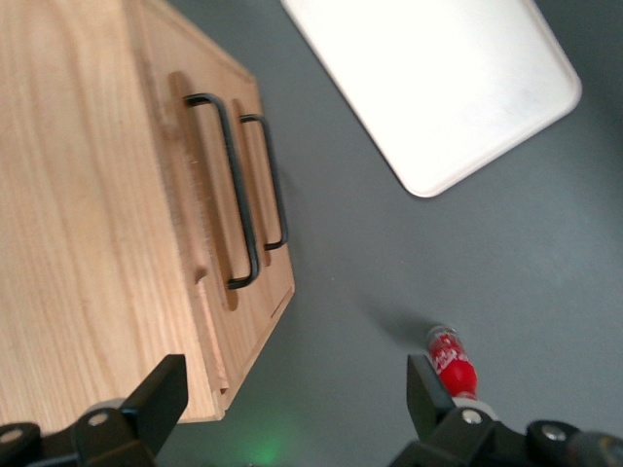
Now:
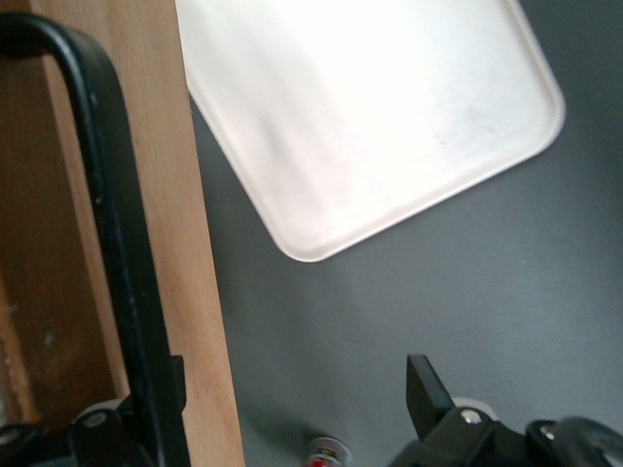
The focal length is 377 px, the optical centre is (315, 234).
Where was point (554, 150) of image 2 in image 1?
[577, 110]
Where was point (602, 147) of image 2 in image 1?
[604, 105]
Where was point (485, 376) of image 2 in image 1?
[546, 262]
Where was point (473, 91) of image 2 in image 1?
[524, 79]
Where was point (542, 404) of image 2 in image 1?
[585, 275]
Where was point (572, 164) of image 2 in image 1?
[588, 117]
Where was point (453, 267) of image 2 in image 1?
[519, 190]
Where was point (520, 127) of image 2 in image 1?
[554, 98]
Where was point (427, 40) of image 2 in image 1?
[494, 50]
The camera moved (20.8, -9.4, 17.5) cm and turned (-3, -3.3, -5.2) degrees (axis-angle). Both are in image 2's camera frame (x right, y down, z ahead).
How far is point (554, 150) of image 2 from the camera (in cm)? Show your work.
In image 1: (577, 110)
Lens distortion: small
With the camera's turn undone = (577, 110) rotated by (3, 3.3, 5.2) degrees = (628, 109)
Shift in x = 628 - 554 = 74 px
Pixels from centre = 628 - 315 = 313 px
Depth = (focal length · move right - pixels from centre · move ahead) / shift = (377 · 20.8 - 313 · 17.5) / 74 = (7841.6 - 5477.5) / 74 = 2364.1 / 74 = 31.9 cm
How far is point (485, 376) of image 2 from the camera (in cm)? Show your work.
In image 1: (546, 262)
Lens distortion: small
With the camera's turn undone = (546, 262) rotated by (3, 3.3, 5.2) degrees = (573, 265)
Shift in y = 265 - 376 = -111 px
Pixels from centre = 265 - 234 = 31 px
Depth = (focal length · move down - pixels from centre · move ahead) / shift = (377 · (-9.4) - 31 · 17.5) / (-111) = (-3543.8 - 542.5) / (-111) = -4086.3 / (-111) = 36.8 cm
